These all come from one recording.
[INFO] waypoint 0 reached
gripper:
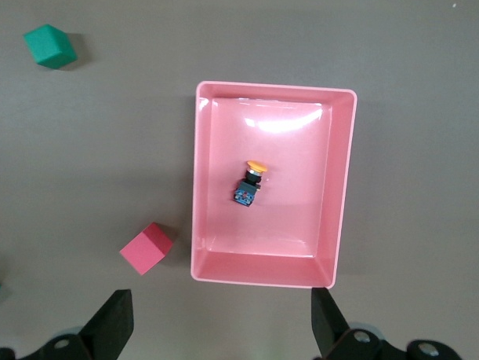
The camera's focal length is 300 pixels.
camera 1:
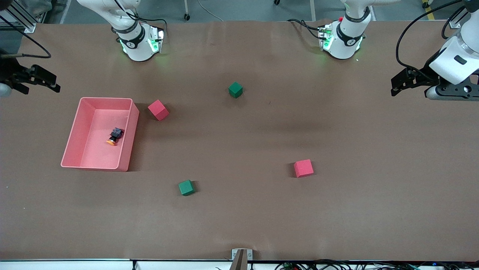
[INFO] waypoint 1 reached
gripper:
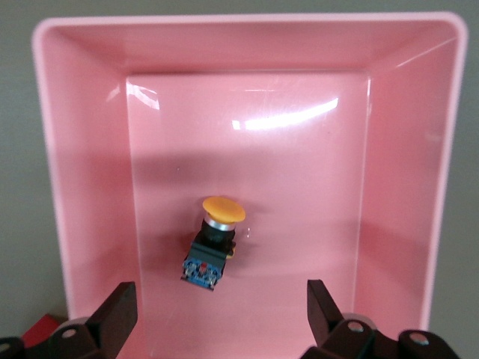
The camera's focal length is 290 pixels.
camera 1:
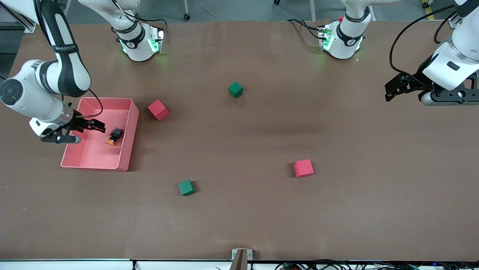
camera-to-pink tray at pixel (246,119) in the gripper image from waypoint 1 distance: 10.2 in
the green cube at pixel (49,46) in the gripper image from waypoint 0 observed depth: 19.9 in
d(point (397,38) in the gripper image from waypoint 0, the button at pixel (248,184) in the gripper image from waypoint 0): 14.3 in
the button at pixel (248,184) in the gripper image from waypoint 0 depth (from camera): 21.6 in
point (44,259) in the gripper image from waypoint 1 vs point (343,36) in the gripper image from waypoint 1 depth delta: 5.1 in
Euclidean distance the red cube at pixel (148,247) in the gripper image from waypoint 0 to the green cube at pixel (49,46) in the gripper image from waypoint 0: 14.8 in
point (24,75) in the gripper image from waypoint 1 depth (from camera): 10.3 in
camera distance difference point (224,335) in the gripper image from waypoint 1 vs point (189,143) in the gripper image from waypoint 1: 1.6 in
